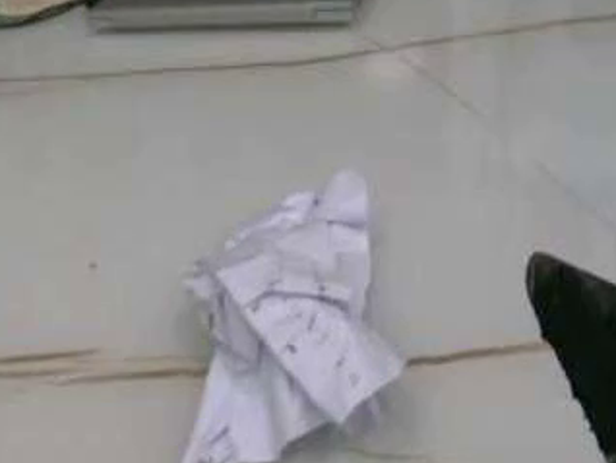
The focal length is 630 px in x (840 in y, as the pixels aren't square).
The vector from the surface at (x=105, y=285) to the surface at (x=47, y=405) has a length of 8.1 cm.
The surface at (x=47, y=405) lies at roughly 34.5 cm from the camera.
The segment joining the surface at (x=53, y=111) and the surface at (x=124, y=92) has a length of 7.4 cm.
